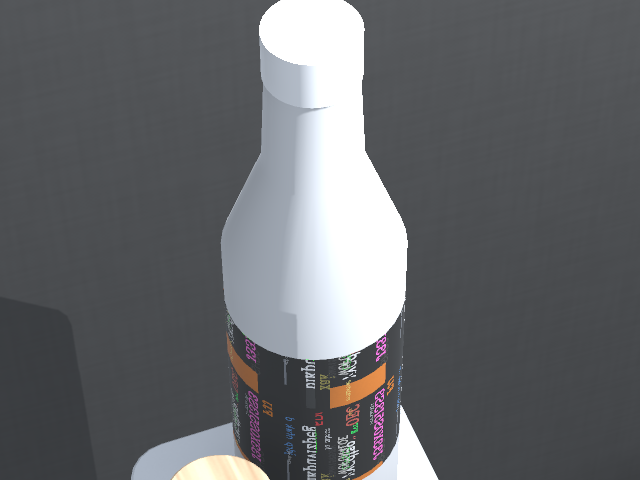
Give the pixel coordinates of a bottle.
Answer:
(314,265)

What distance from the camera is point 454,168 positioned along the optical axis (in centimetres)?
77.9

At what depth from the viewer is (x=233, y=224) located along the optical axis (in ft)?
2.02

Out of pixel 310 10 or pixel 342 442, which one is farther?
pixel 342 442

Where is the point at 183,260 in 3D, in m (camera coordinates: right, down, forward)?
(-0.053, 0.008, 0.765)

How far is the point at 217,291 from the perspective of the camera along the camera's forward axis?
786 millimetres

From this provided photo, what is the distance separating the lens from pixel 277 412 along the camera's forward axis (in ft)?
2.14

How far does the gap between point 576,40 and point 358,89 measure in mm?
201

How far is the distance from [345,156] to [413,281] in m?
0.25

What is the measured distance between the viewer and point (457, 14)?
71.5 centimetres

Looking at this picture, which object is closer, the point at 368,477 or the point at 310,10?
the point at 310,10

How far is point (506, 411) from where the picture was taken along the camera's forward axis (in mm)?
923

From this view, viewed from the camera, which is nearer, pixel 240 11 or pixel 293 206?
pixel 293 206

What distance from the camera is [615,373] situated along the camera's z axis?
3.050 feet

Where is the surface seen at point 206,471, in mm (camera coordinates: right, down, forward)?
(-38, 77, 654)

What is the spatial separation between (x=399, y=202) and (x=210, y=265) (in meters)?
0.08

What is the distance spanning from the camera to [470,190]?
79.2 centimetres

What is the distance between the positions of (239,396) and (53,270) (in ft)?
0.38
